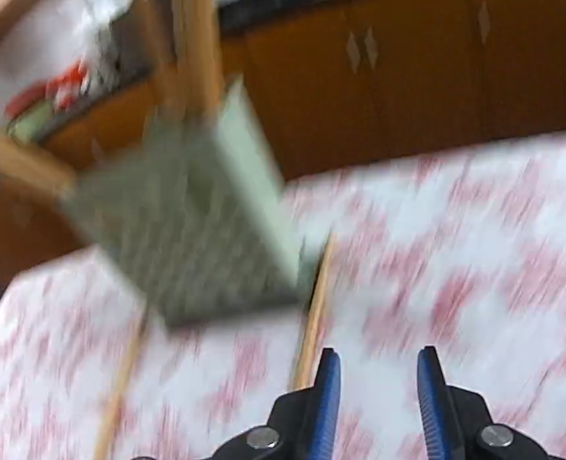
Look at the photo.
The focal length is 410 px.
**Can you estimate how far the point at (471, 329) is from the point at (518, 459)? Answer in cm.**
15.7

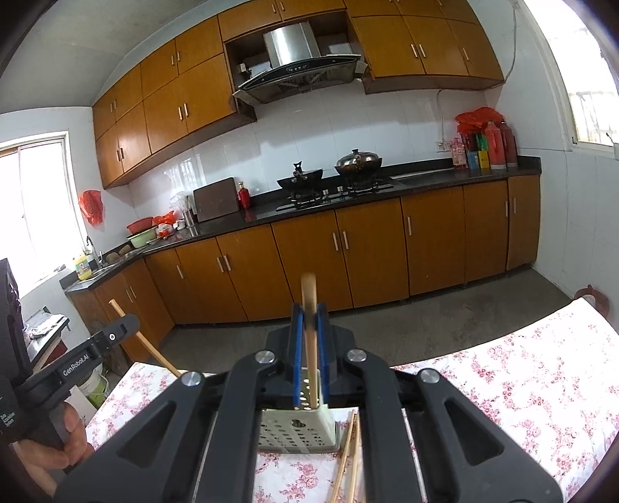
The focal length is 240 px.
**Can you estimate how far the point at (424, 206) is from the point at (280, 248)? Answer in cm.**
86.6

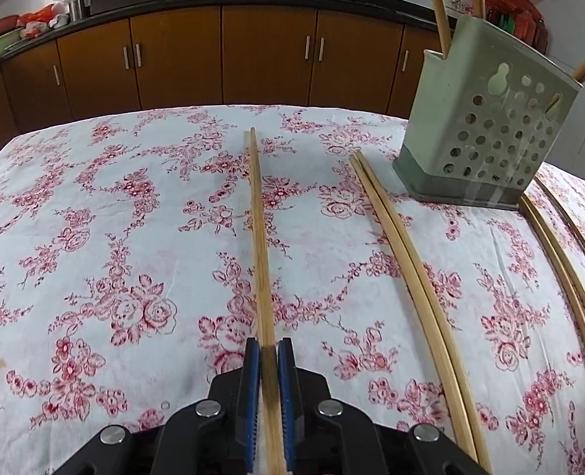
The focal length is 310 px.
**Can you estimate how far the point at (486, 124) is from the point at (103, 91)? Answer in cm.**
144.5

